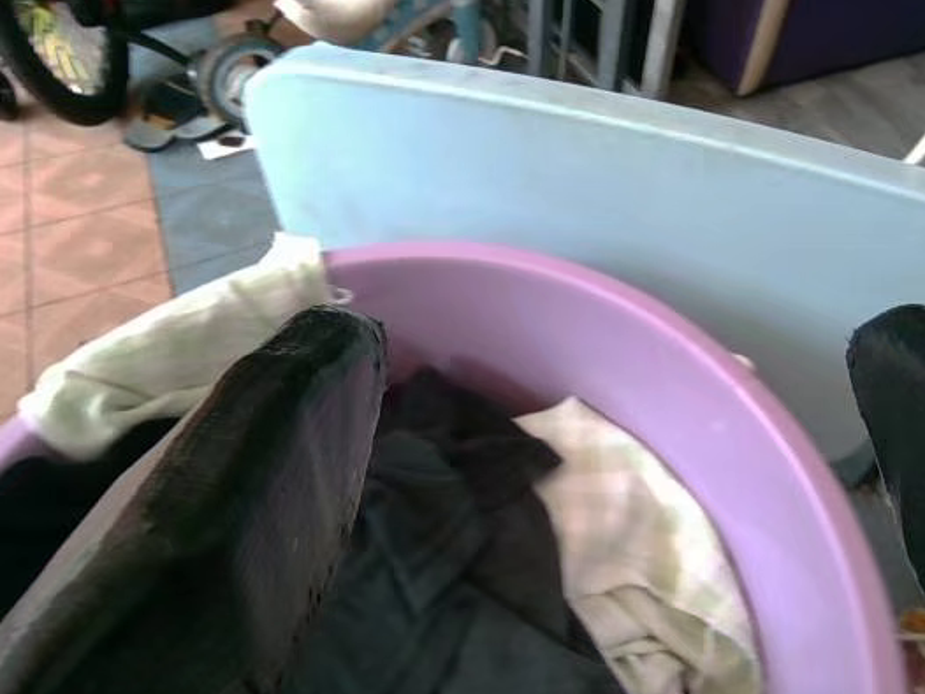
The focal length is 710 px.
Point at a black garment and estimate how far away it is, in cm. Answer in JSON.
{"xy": [48, 492], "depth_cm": 26.1}
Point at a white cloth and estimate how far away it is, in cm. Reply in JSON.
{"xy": [651, 584], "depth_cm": 30.9}
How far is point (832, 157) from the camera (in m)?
0.321
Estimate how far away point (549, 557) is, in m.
0.294
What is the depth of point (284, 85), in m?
0.361
